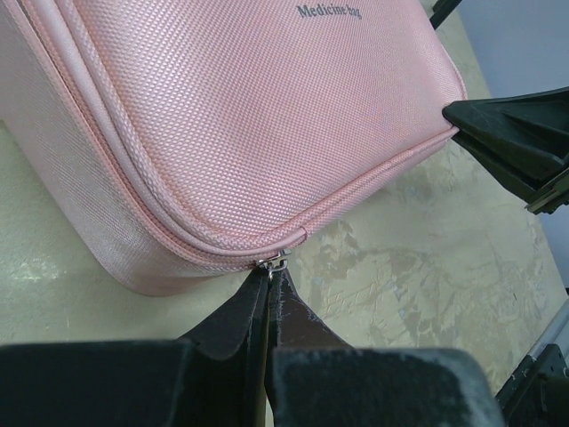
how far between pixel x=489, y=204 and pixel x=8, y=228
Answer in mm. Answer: The real-world distance between pixel x=489, y=204 and pixel x=8, y=228 is approximately 514 millimeters.
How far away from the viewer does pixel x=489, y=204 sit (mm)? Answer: Measured from the camera, pixel x=489, y=204 is 474 millimeters away.
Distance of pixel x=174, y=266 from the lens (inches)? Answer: The z-distance from the camera to pixel x=174, y=266 is 4.7 inches.
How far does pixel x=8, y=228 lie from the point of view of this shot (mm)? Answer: Pixel x=8, y=228 appears at a camera distance of 151 millimeters.
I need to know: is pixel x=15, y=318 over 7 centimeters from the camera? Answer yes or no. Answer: Yes
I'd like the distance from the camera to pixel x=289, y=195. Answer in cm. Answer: From the viewpoint of this photo, pixel x=289, y=195 is 12.8 centimeters away.
